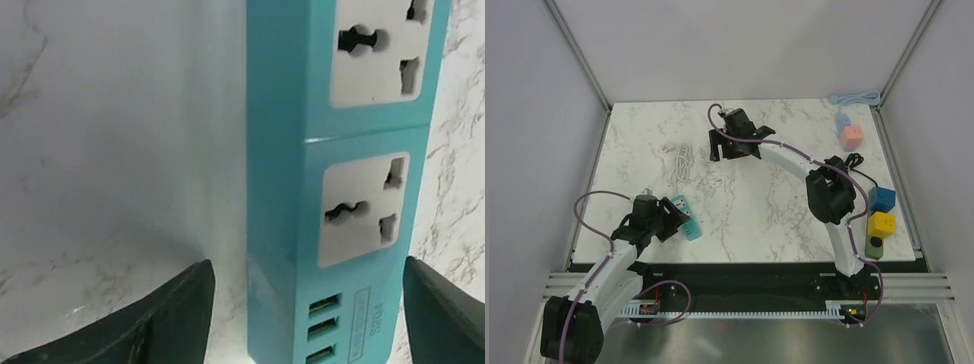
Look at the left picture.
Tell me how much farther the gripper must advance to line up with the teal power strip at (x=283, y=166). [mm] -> 12 mm
